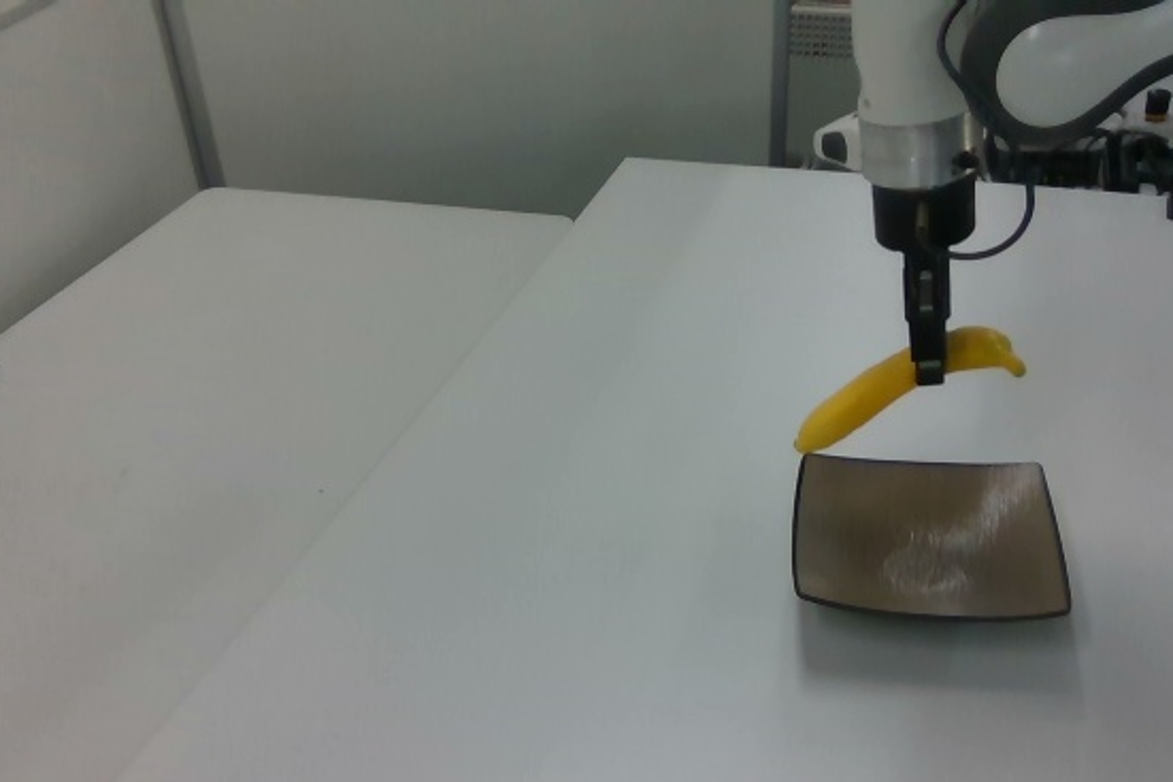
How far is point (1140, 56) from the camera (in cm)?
78.5
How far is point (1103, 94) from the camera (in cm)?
79.9
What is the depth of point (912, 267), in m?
0.993
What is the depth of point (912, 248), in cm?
98.4
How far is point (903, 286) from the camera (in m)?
1.021
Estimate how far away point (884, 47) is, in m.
0.897
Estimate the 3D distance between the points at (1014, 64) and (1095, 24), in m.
0.049
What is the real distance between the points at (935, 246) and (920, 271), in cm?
2.3
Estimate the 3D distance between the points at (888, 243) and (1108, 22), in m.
0.246
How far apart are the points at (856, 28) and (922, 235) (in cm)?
15.9
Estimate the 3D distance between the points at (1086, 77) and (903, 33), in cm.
14.1
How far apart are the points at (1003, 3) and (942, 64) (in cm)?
8.8
